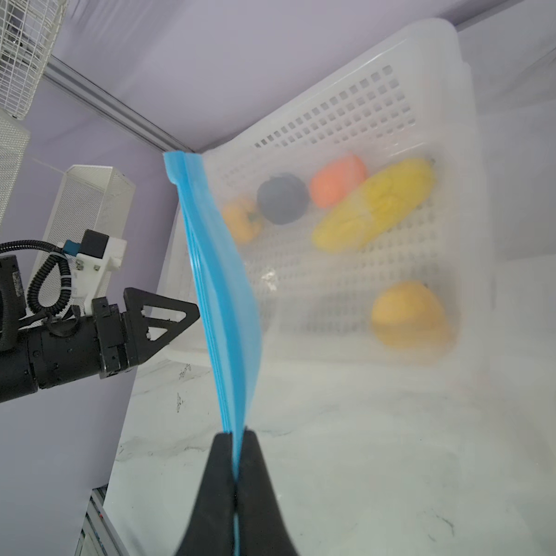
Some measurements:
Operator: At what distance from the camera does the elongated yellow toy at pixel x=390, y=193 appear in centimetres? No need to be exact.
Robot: Roughly 32cm.
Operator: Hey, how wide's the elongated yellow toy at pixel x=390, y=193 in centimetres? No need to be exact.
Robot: I'd put it at 6cm.
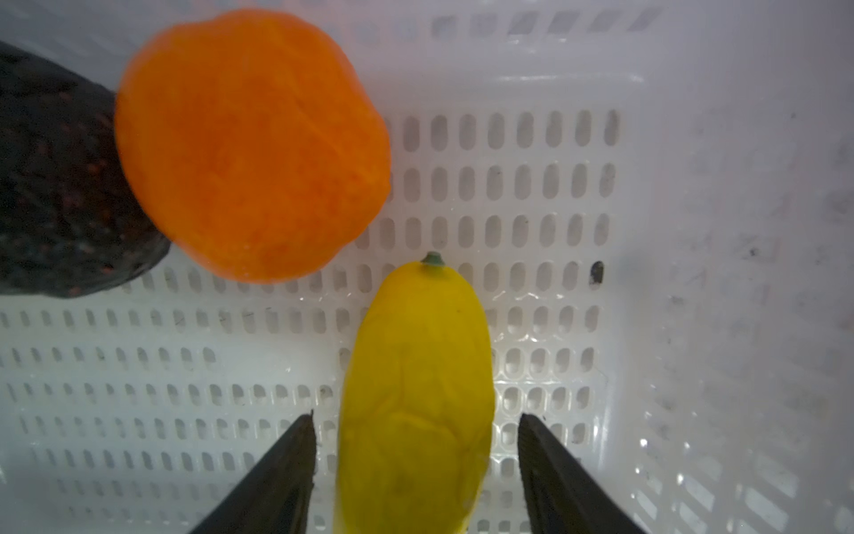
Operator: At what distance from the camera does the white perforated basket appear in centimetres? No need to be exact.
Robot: Roughly 10cm.
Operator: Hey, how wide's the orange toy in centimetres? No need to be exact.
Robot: I'd put it at 6cm.
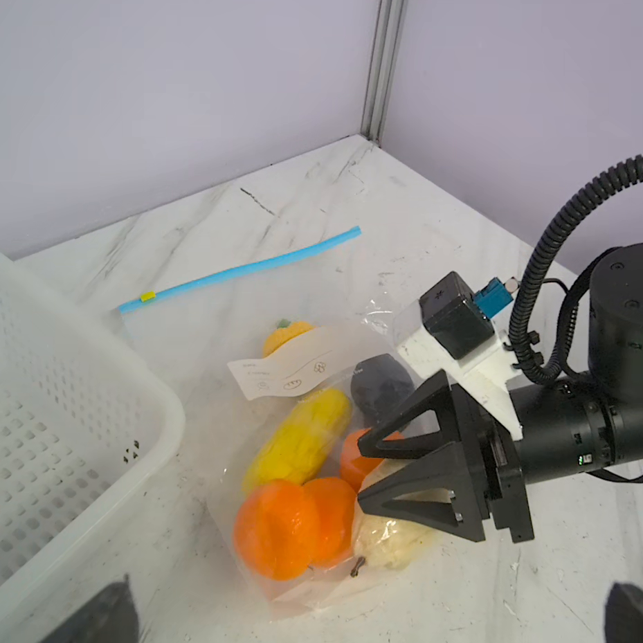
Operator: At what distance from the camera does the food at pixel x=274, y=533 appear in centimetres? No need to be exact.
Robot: Roughly 31cm.
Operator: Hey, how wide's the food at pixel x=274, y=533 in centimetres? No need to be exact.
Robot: I'd put it at 6cm.
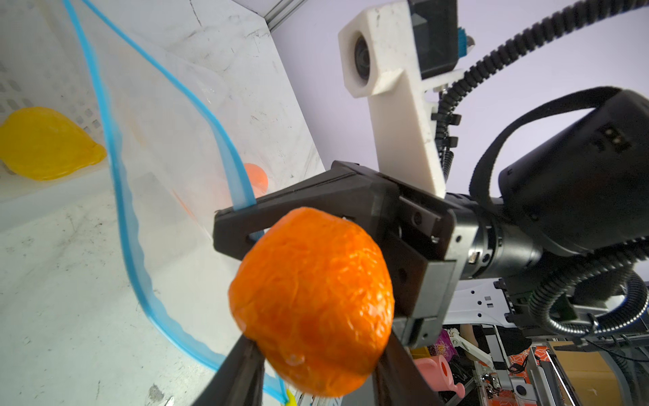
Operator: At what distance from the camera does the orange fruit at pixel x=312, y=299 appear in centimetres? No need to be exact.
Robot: Roughly 6cm.
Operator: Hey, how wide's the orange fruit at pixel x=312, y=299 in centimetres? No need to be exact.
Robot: I'd put it at 5cm.
